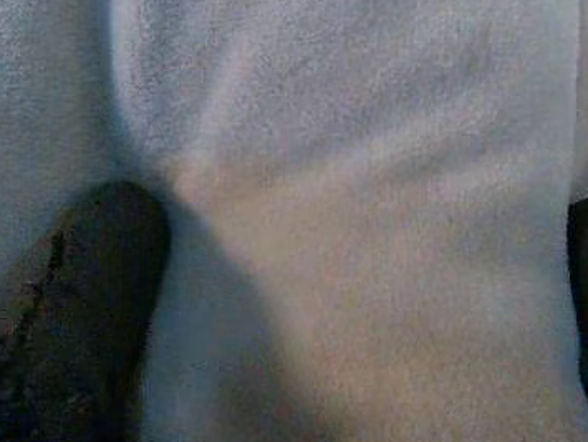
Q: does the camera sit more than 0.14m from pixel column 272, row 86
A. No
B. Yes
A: A. No
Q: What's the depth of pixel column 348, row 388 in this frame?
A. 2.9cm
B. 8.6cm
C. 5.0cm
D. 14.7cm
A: B. 8.6cm
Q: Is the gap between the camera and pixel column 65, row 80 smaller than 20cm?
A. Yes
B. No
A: A. Yes
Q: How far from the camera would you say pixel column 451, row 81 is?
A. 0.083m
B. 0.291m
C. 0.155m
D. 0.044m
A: A. 0.083m
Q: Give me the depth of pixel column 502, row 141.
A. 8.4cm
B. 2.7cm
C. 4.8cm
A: A. 8.4cm
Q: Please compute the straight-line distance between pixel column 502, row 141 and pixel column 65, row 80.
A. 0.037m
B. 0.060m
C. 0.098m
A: B. 0.060m
